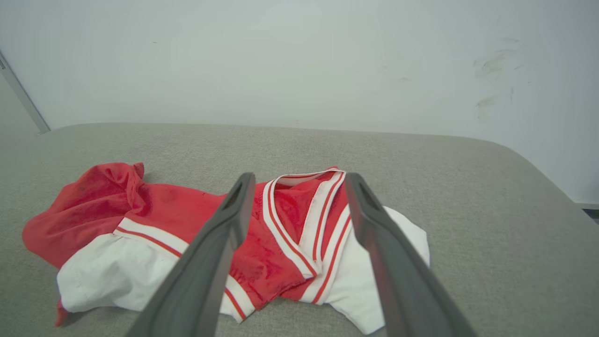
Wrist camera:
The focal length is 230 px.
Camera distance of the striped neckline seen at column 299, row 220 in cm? ~26.0 cm
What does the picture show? A crumpled red and white garment with striped trim lies on a grey surface in front of a pale wall, with two gripper fingers in the foreground.
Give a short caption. Red and white garment on grey table
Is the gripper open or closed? It's open
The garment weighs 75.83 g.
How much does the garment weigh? The garment weighs 75.83 g.
